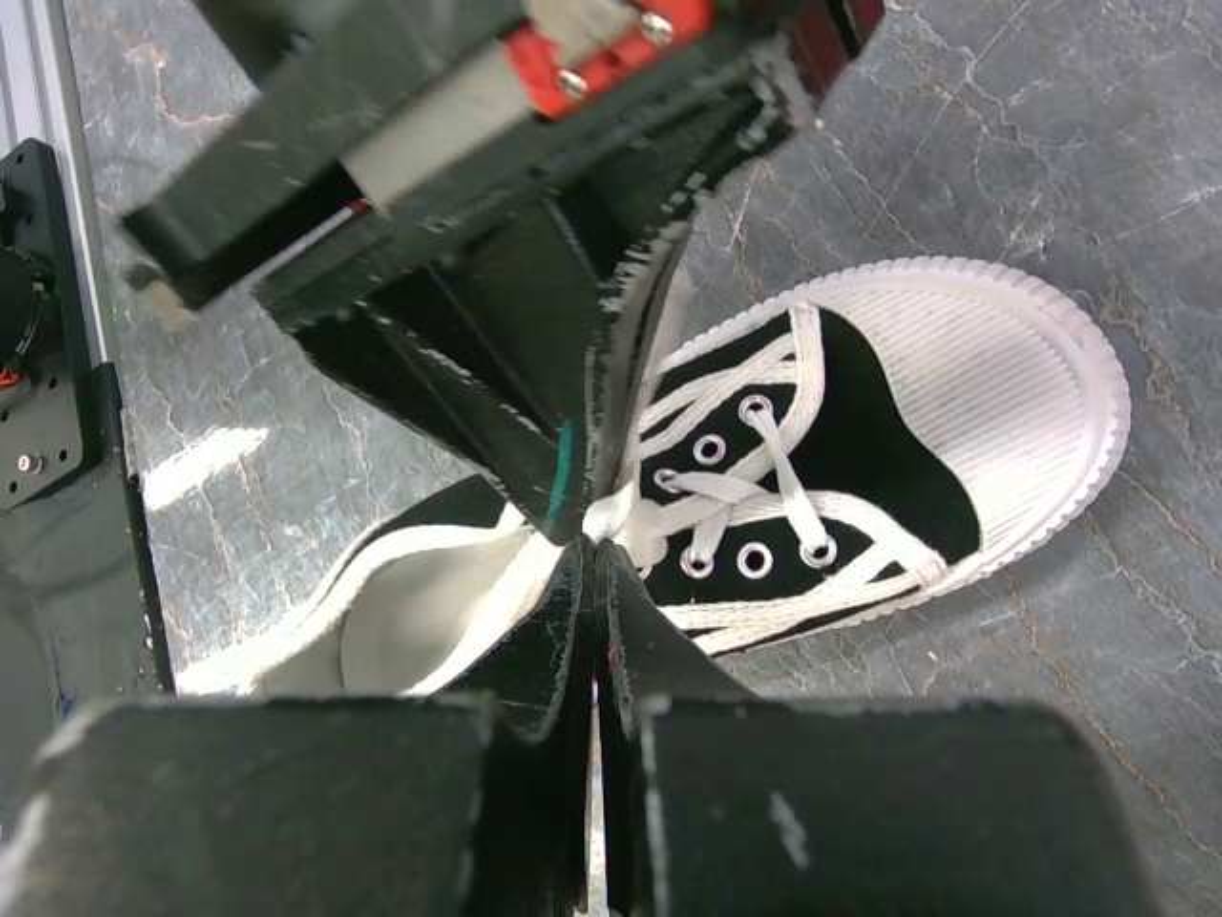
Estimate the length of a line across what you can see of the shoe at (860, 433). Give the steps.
Actual size: about 8.7 cm
Opposite edges: (798, 287), (931, 598)
Size in the image = sqrt((931 - 798)^2 + (598 - 287)^2) = 338 px
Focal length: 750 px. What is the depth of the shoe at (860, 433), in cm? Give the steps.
Depth = focal length * actual size / size in the image = 750 * 8.7 / 338 = 19.3 cm
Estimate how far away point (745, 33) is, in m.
0.066
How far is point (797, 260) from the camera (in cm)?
23.8
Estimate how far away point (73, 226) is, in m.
0.395
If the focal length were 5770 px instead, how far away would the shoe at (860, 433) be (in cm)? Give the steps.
Depth = focal length * actual size / size in the image = 5770 * 8.7 / 338 = 148.5 cm
